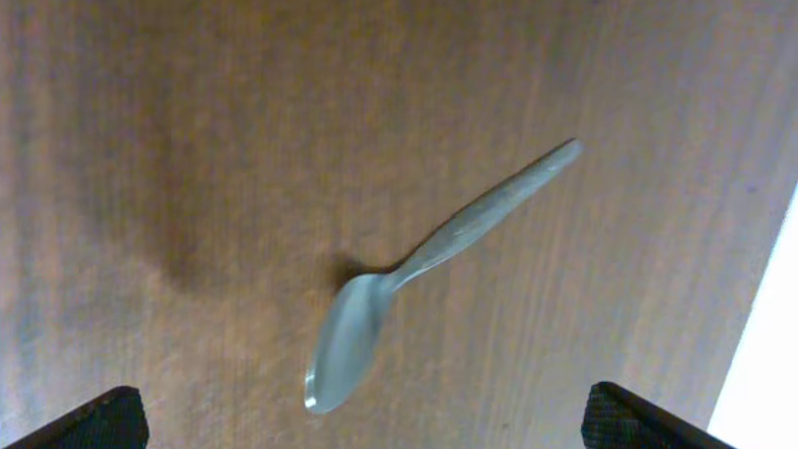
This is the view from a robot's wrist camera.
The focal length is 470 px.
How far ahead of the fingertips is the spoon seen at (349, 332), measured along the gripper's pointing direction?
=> ~45 mm
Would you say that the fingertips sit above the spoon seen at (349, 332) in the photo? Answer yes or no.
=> no
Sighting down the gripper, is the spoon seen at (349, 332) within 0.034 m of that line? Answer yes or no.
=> yes
